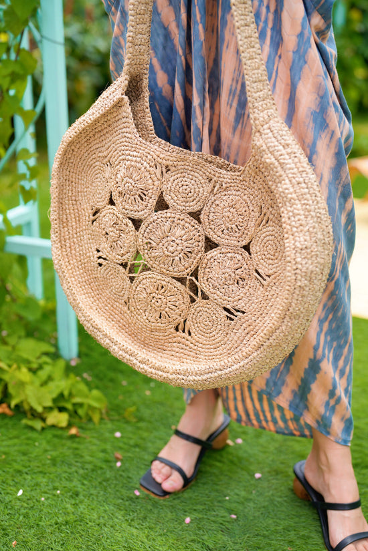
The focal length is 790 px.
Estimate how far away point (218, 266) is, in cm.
110.5
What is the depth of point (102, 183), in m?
1.155
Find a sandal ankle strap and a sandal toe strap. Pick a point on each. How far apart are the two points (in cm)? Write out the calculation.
Sandal ankle strap: at (336, 505), depth ≈ 125.9 cm
Sandal toe strap: at (174, 467), depth ≈ 138.3 cm
Offset across the image ≈ 26.1 cm
Depth offset = 138.3 − 125.9 = 12.4 cm
Distance = √(offset across the image² + depth offset²) = √(26.1² + 12.4²) = 28.9 cm
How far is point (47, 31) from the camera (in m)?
1.581
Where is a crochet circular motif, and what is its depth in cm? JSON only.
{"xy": [171, 242], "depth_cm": 111.8}
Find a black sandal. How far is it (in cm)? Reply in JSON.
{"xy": [204, 445], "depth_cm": 142.0}
